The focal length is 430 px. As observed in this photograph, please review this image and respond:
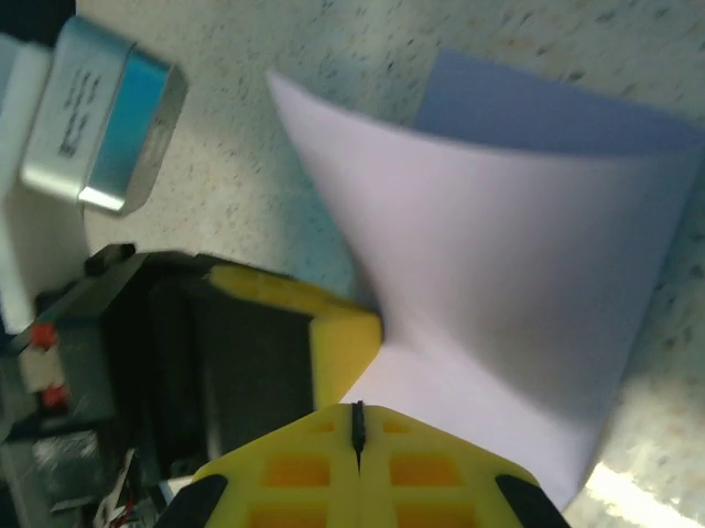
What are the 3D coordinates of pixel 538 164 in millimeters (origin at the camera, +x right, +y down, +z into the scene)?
(47, -27, 109)

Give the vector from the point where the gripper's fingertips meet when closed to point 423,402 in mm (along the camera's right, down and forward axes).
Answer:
(23, 12, 57)

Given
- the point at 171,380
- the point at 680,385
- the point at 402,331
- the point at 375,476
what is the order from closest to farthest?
the point at 375,476 → the point at 680,385 → the point at 171,380 → the point at 402,331

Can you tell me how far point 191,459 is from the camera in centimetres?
13.3

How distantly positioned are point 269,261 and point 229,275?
7.9 centimetres

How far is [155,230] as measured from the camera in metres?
0.36

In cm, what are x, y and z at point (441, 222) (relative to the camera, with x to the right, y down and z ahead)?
(2.7, -1.4, 13.4)

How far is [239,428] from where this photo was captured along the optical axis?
0.13 m

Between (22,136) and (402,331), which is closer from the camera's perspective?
(22,136)

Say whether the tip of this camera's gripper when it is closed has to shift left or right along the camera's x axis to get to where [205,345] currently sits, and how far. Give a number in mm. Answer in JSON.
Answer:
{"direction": "left", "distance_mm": 43}

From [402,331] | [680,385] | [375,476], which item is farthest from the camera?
[402,331]

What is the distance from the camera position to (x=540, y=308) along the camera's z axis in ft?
0.37

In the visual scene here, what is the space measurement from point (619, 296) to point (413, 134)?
7.8 centimetres

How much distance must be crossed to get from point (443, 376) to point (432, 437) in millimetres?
71

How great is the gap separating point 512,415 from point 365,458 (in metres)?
0.07

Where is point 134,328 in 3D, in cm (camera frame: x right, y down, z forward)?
(-6.0, 1.6, 11.6)

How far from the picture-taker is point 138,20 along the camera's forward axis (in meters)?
0.35

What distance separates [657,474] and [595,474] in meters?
0.01

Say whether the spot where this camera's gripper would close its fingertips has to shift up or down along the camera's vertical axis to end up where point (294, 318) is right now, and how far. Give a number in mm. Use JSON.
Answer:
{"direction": "up", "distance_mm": 20}

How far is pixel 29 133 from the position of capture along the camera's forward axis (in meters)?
0.10

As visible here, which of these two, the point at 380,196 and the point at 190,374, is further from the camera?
the point at 380,196

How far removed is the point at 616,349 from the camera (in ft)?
0.33

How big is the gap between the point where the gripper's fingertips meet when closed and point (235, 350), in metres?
0.05

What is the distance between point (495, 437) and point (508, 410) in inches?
0.42

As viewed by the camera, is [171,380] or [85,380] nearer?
[85,380]

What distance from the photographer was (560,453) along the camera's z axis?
0.12 meters

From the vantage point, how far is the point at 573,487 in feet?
0.37
